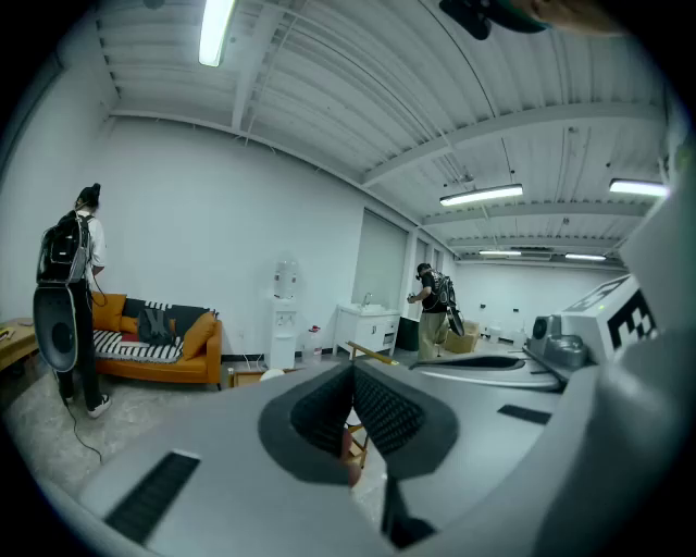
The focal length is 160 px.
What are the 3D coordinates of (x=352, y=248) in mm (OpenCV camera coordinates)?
(81, -500, 2589)

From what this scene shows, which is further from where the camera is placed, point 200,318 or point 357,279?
point 357,279

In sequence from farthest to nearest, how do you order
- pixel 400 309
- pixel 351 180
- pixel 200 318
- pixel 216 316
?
pixel 400 309 > pixel 351 180 > pixel 216 316 > pixel 200 318

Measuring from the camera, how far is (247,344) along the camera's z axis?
1732 mm

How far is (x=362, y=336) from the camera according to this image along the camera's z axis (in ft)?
7.179

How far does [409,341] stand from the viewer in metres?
2.851

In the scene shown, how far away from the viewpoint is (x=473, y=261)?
4.622m

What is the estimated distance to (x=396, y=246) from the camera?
11.241ft

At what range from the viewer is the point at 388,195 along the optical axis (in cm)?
278.5

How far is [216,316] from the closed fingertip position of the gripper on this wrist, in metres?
2.065

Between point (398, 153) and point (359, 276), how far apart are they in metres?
1.948

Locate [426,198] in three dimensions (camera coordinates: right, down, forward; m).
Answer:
(1.472, -1.516, 2.697)

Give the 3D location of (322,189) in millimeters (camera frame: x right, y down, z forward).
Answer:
(-371, -1319, 2208)

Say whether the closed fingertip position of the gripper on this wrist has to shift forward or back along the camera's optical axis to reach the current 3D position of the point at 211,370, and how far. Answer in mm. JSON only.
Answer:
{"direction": "forward", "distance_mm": 881}

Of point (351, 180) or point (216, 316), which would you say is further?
point (351, 180)

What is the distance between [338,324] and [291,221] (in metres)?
1.610

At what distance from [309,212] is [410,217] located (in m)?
2.201

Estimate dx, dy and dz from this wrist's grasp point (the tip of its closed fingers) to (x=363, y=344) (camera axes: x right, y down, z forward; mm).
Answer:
(217, 859, 2098)

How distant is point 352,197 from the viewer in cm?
253.6

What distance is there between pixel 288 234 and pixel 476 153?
8.378ft

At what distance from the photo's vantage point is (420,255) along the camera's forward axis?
405.6 cm

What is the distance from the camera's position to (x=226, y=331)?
159.3 cm

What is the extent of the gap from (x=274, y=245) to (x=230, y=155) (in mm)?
1285

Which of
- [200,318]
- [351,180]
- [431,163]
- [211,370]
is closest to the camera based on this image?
[211,370]

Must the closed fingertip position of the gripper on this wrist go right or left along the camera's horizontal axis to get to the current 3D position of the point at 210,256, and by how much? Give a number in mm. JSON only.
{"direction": "left", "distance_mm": 1491}

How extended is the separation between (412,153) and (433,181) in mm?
757

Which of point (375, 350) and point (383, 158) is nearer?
point (383, 158)
